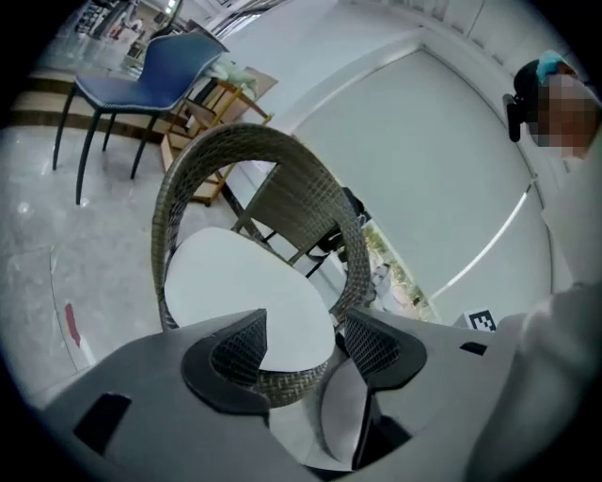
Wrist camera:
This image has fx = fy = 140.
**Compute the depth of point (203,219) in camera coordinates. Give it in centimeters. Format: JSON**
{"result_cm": 74.2}

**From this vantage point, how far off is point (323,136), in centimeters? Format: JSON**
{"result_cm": 92.8}

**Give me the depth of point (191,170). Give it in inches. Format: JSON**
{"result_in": 6.0}

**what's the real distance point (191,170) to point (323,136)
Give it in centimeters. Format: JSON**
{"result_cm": 107.2}

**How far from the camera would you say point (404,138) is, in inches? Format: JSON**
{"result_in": 29.7}

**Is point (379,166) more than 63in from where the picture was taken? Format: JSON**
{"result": false}

